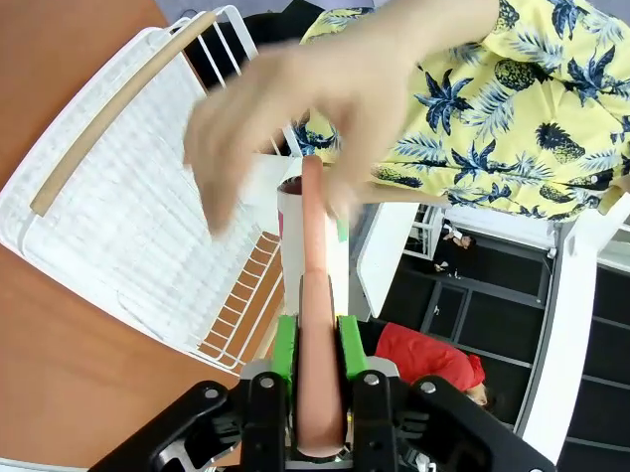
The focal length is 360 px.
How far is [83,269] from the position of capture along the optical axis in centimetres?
37.2

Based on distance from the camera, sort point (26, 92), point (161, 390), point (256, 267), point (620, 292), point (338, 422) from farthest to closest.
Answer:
point (620, 292) → point (256, 267) → point (161, 390) → point (26, 92) → point (338, 422)

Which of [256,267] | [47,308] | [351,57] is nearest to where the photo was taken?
[351,57]

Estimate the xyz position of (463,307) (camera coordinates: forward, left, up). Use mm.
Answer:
(4970, -2205, -1056)

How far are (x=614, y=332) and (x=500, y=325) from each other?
1846 millimetres

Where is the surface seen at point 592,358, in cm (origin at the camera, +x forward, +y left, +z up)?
(370.2, -383.3, -166.8)

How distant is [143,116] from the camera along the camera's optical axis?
403mm

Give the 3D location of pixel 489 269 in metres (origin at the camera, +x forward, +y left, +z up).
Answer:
(5.123, -2.701, -0.516)

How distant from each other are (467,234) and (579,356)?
266.7 centimetres

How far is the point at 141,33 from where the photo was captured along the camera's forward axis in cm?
35.5

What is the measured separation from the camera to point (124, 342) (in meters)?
0.450

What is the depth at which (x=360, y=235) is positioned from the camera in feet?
4.113

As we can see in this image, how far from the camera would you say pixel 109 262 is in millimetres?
406

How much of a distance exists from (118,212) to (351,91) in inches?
13.36

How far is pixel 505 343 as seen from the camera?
14.578 ft

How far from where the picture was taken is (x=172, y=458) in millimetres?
80

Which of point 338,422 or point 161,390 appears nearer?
point 338,422

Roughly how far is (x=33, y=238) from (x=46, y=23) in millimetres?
231

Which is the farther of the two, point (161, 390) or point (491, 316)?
point (491, 316)

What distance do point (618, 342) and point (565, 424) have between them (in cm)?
147.8

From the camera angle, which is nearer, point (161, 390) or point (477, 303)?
point (161, 390)

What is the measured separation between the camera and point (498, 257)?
16.956 ft

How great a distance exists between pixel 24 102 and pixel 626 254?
620.5cm
